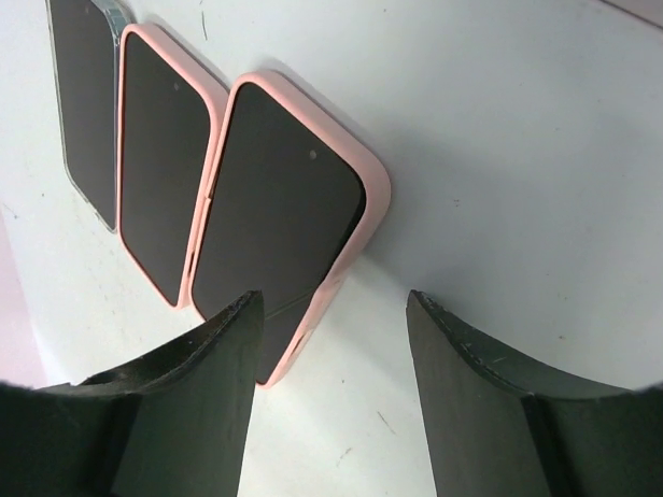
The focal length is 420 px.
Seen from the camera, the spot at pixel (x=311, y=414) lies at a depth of 22 cm.
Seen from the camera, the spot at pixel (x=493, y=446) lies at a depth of 7 cm.
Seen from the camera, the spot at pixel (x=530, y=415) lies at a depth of 5 cm.
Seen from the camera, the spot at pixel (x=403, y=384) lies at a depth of 17 cm.
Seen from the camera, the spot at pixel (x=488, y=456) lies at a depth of 7 cm.
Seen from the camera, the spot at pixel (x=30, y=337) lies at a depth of 71 cm.
